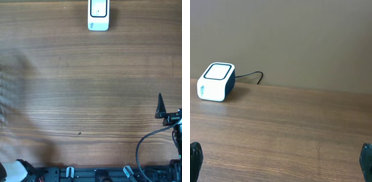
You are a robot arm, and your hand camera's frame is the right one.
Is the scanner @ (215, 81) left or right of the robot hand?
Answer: Left
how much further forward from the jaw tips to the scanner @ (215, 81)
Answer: Roughly 387 mm
